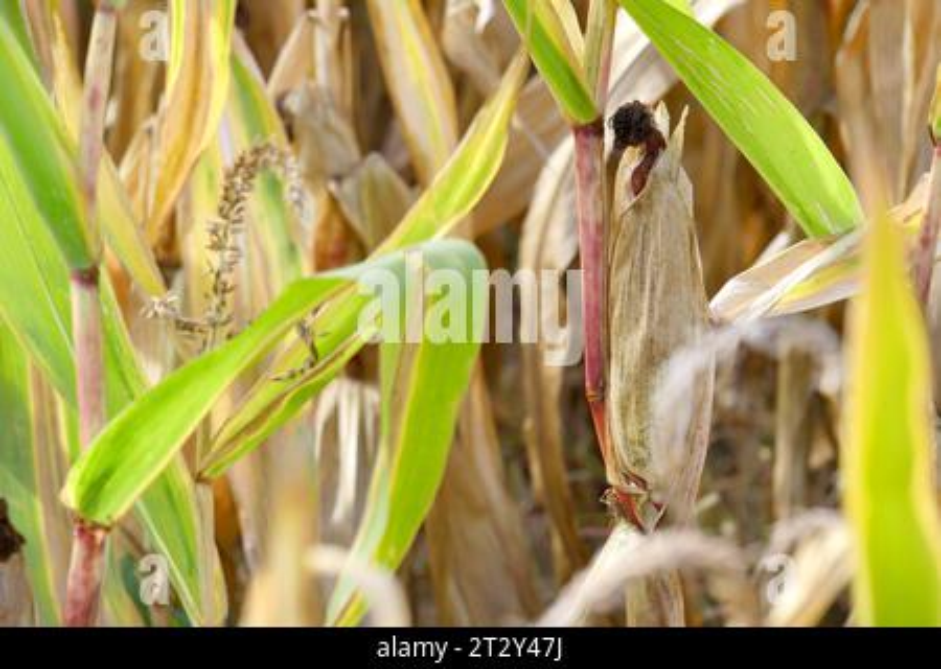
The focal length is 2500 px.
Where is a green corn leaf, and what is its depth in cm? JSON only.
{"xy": [410, 233], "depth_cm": 142.5}
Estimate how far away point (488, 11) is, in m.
1.833
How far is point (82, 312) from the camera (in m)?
1.279
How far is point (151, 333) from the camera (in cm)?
174.5
